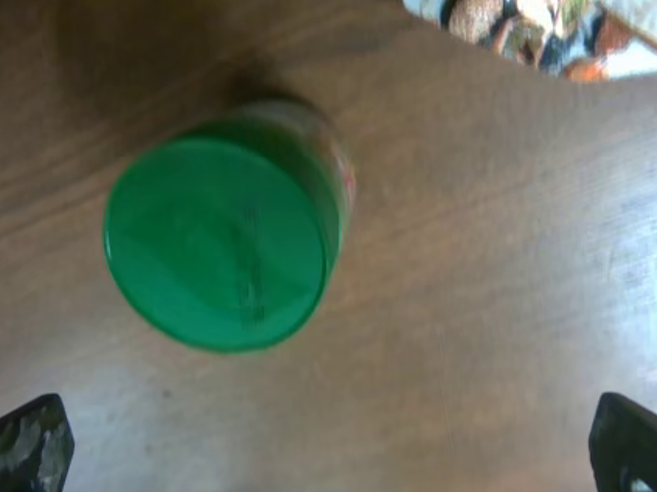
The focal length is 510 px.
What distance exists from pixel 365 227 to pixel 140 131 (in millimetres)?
106

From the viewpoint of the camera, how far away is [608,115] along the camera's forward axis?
0.19 metres

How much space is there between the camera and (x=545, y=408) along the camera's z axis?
24.4cm

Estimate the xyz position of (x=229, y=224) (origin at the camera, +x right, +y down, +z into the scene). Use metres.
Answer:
(-0.027, -0.006, 0.136)

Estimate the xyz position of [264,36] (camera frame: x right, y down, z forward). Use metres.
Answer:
(-0.025, -0.082, 0.196)

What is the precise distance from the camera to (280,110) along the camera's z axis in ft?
0.59

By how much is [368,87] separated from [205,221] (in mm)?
96

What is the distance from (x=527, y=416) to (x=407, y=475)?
7.3 centimetres

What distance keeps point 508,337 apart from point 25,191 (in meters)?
0.24

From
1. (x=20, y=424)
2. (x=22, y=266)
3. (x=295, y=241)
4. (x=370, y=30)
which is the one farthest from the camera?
(x=22, y=266)

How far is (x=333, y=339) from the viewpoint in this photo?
9.67 inches

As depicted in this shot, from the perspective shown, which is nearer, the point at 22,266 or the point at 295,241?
the point at 295,241

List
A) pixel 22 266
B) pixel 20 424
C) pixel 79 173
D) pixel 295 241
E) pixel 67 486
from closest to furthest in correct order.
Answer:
pixel 20 424 → pixel 295 241 → pixel 79 173 → pixel 22 266 → pixel 67 486

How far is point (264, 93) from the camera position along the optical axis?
0.20m

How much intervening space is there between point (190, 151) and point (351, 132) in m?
0.09

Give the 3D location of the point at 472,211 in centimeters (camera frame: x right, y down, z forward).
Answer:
(6.1, -1.4, 21.1)

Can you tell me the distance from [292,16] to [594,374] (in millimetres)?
206

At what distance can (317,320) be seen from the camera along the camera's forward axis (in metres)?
0.24

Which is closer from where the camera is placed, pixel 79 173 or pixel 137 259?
pixel 137 259

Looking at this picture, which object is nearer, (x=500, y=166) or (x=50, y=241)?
(x=500, y=166)

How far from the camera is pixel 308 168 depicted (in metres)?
0.14

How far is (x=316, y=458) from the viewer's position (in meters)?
0.28

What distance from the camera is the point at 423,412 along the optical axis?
0.26 metres
